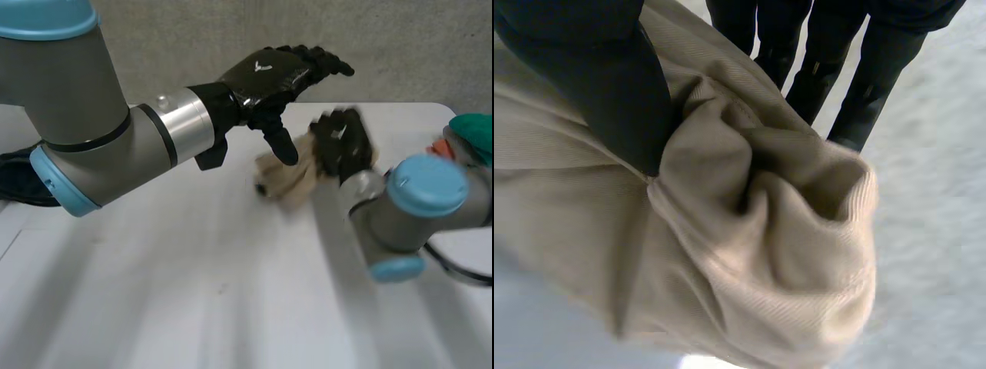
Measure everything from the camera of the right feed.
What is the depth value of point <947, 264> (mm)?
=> About 502 mm from the camera.
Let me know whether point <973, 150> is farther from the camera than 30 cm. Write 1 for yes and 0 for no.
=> 1
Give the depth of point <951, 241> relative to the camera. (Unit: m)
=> Maybe 0.503 m.
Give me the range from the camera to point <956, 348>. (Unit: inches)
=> 19.2 in from the camera.
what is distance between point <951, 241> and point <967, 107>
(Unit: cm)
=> That's roughly 23.2 cm.
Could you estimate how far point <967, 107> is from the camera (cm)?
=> Its depth is about 51.6 cm.
